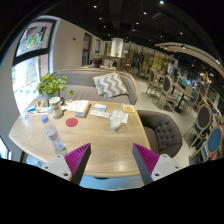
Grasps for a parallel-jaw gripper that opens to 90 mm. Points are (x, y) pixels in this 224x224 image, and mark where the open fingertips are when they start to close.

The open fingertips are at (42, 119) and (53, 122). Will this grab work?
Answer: Yes

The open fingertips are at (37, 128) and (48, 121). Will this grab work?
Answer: No

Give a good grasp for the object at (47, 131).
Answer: [[41, 127], [53, 121]]

